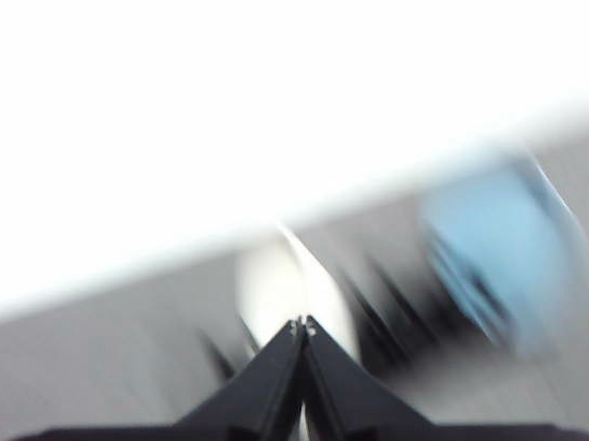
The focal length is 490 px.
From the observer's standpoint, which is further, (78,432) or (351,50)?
(351,50)

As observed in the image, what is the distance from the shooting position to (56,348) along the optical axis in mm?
695

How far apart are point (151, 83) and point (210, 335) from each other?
37.6 centimetres

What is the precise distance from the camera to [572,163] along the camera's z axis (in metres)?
0.871

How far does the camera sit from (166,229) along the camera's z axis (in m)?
0.843

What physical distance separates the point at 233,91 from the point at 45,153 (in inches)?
11.43

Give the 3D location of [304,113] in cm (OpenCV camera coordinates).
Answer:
(1.7, -18.7, 85.4)

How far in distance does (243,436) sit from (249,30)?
2.475 feet

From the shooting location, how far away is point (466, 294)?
2.098 feet

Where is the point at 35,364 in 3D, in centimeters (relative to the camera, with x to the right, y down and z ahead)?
(-35.6, 19.8, 67.5)

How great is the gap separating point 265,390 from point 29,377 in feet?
2.268

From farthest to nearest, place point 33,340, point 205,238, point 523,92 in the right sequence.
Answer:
point 523,92
point 205,238
point 33,340

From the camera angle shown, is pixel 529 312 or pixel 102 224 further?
pixel 102 224

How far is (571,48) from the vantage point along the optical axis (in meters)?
1.035

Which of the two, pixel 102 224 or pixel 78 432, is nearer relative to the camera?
pixel 78 432

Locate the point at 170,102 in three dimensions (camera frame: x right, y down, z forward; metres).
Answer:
(-0.189, -0.179, 0.749)

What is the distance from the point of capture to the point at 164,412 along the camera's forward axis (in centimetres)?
58.3

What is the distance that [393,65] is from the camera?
2.874ft

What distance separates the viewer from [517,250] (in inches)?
23.21

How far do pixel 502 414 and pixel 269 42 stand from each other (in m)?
0.607

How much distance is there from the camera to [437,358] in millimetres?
585

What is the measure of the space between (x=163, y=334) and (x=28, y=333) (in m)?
0.214

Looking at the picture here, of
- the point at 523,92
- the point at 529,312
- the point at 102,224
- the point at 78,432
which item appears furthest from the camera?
the point at 523,92
